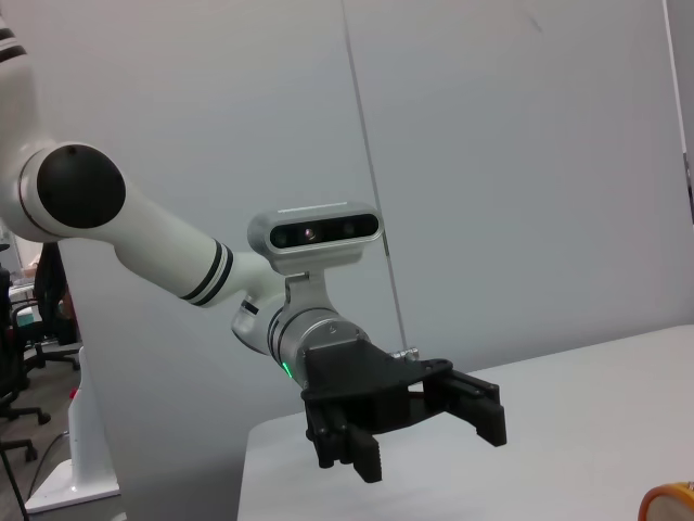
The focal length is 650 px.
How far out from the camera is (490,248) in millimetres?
885

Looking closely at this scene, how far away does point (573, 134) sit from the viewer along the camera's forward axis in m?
0.869

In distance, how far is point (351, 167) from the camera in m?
0.848

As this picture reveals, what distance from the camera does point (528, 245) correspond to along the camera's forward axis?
887 millimetres

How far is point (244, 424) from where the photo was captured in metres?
0.872

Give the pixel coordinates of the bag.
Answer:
(667, 503)

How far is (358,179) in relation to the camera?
851 millimetres

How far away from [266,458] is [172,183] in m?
0.364

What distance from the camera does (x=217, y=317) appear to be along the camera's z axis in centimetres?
85.5

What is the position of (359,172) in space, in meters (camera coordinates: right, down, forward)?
(0.007, -0.117, 0.849)

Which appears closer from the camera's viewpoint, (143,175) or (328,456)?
(328,456)

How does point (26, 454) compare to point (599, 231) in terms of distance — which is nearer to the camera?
point (599, 231)

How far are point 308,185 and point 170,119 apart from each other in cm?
18.9

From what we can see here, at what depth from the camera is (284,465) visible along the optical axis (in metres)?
0.672

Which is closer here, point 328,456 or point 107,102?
point 328,456

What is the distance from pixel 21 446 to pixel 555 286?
2090mm

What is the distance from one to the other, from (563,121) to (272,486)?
1.908 feet

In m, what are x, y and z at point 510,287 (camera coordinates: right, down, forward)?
(0.212, 0.034, 0.892)
